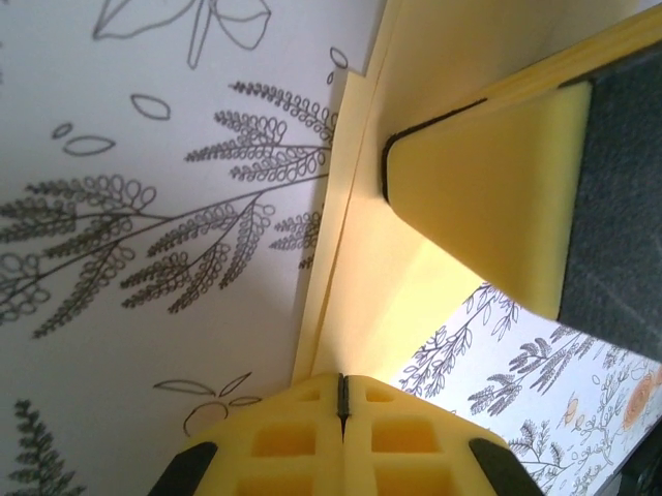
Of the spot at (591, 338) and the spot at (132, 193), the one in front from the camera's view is the spot at (132, 193).
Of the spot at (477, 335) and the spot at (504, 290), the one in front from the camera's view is the spot at (504, 290).
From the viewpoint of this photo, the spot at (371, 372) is 10.2 cm away.
